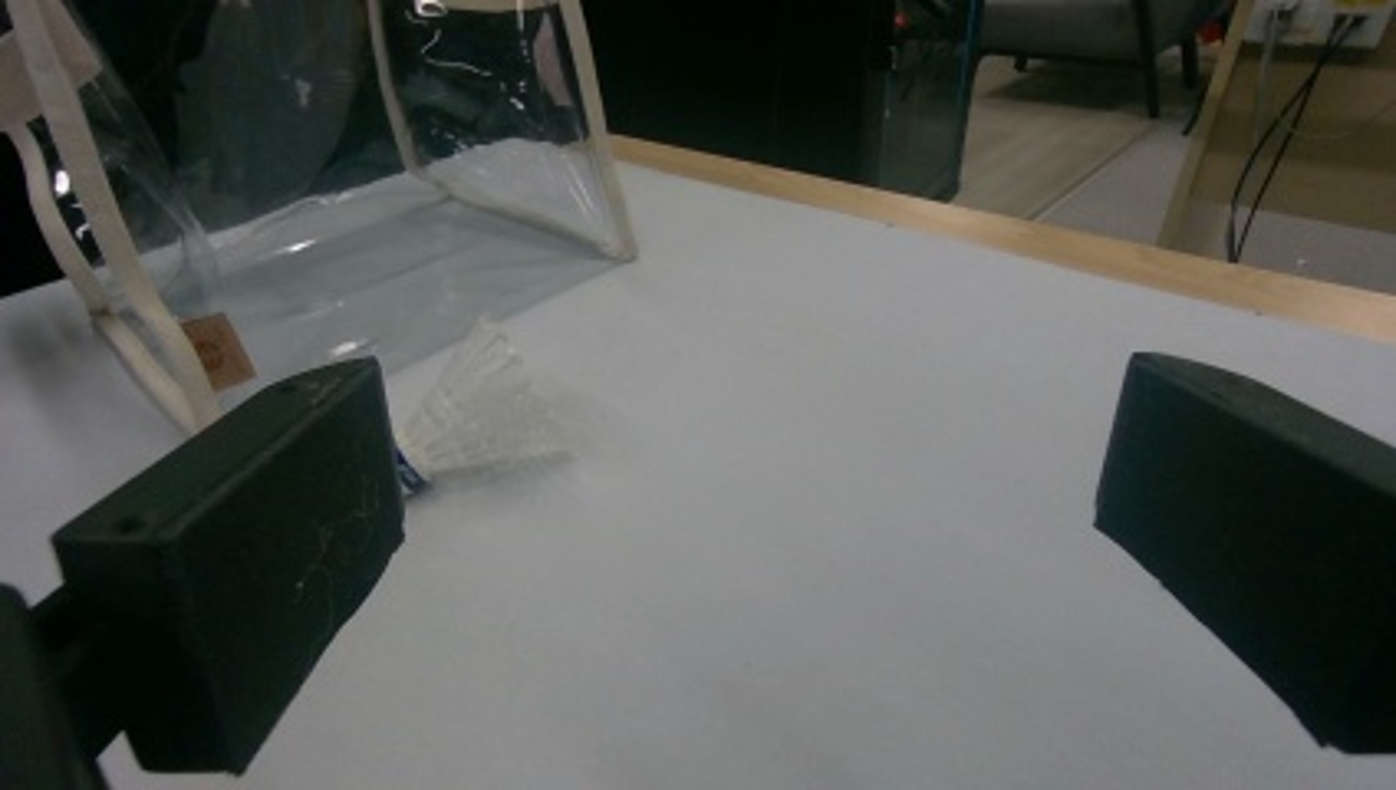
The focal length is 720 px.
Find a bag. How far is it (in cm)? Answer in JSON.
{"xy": [390, 202], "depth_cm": 54.2}
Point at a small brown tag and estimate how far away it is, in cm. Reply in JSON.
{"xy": [212, 330], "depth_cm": 30.0}
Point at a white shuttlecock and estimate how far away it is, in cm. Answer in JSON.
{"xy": [482, 426], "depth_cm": 30.2}
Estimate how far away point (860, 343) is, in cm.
35.2
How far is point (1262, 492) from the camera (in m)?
0.070
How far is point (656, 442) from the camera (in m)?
0.300
